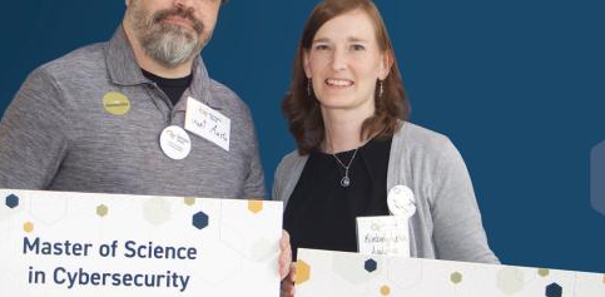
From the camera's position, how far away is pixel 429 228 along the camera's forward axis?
7.37 feet

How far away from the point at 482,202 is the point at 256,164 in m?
1.31

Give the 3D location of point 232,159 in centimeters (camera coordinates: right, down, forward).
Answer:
(-18, 3, 219)

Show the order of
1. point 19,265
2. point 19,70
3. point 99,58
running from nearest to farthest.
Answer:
point 19,265
point 99,58
point 19,70

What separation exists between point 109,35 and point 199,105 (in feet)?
4.27

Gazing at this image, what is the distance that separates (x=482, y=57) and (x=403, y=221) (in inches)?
51.9

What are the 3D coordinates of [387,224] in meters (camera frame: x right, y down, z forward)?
(0.22, 0.20, 2.20)

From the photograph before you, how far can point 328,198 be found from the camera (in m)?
2.28

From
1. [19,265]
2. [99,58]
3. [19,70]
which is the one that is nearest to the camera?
[19,265]

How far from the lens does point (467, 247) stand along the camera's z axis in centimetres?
223

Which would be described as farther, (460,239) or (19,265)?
(460,239)

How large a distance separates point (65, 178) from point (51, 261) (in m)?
0.29

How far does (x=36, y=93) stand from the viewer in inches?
80.1

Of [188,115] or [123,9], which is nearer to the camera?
[188,115]

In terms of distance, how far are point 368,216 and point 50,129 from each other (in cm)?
82

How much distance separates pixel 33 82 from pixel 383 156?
914 millimetres

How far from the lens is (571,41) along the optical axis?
3.33 m

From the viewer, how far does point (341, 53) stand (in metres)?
2.36

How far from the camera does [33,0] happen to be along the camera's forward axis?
10.8ft

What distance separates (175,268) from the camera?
1.86 metres

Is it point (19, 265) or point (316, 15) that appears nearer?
point (19, 265)

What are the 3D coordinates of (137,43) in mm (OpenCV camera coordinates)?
(-416, -263, 2178)

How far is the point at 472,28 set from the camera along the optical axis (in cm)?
335
